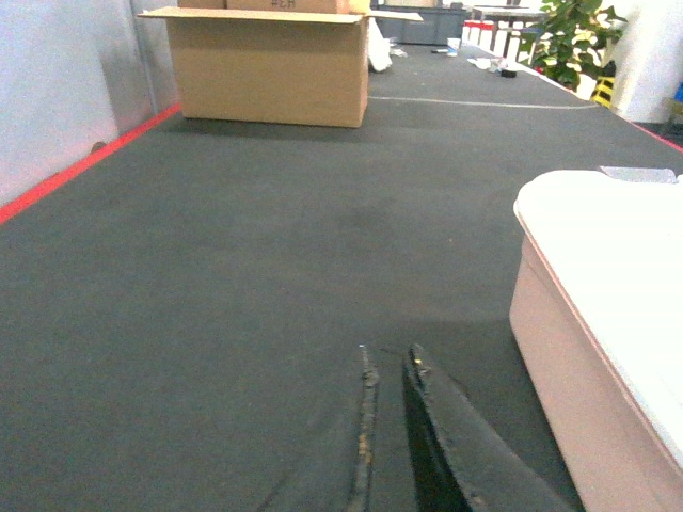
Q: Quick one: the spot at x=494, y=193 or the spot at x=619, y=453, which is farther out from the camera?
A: the spot at x=494, y=193
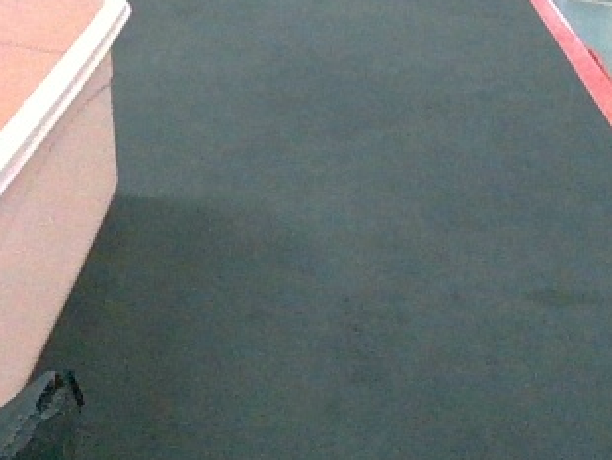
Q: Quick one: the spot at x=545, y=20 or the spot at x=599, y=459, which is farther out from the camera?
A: the spot at x=545, y=20
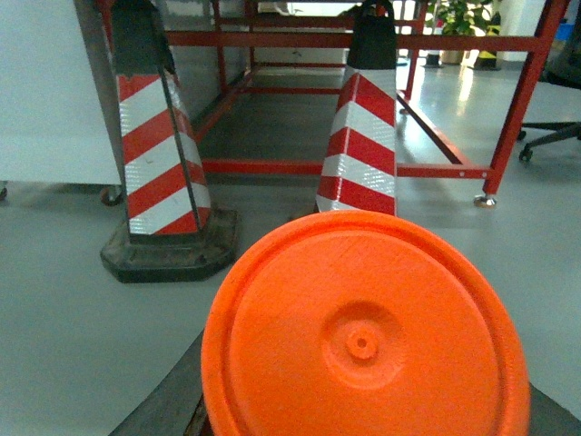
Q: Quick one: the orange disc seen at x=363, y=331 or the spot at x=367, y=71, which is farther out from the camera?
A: the spot at x=367, y=71
